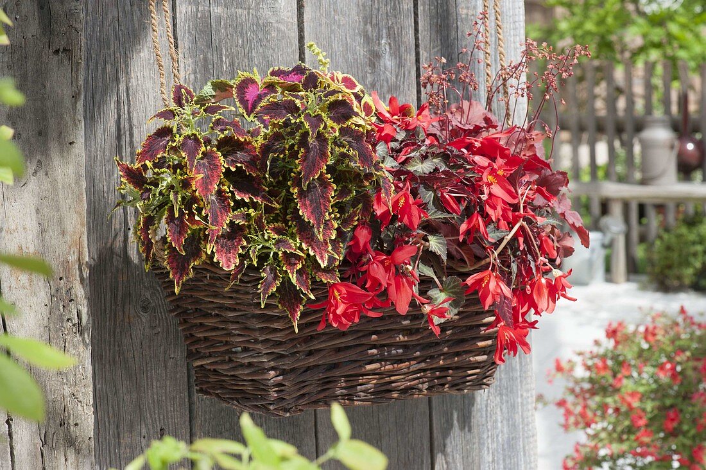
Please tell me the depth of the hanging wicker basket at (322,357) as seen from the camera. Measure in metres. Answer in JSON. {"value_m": 1.37}
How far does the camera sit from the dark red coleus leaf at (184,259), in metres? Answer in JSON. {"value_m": 1.30}
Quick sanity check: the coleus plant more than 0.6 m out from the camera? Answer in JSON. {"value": true}
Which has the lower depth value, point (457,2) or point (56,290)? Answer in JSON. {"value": "point (56,290)"}
